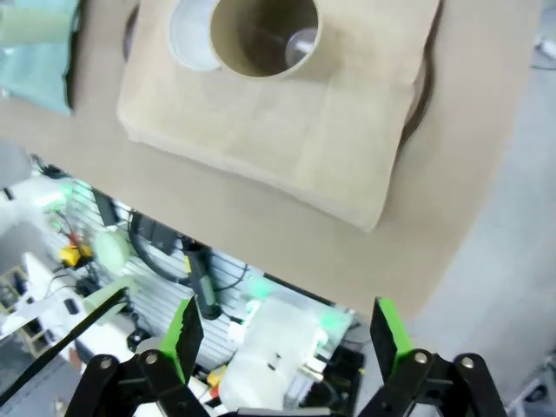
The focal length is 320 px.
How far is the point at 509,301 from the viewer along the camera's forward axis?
4.116ft

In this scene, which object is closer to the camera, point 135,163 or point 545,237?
point 135,163

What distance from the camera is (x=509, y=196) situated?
3.667 feet

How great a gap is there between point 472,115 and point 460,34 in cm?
9.5

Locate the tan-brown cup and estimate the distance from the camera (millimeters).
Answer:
(265, 34), 288 millimeters

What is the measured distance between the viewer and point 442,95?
30.7 centimetres

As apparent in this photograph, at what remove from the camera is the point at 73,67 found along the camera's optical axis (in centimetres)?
45.8

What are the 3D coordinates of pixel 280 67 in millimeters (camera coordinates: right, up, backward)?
(-3, 175, -344)

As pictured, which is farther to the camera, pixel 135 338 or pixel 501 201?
pixel 501 201

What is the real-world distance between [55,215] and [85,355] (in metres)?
0.641

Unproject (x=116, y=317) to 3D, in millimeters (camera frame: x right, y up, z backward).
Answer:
(-524, -321, -869)

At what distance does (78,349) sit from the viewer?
1.038 meters

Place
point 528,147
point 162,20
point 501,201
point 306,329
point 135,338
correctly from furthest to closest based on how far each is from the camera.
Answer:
1. point 501,201
2. point 528,147
3. point 135,338
4. point 306,329
5. point 162,20

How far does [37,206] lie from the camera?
27.98 inches

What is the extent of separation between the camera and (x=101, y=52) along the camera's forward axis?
16.80 inches

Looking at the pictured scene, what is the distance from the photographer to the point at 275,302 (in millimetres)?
632

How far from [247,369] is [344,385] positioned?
1.156 m

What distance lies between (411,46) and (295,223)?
26.7cm
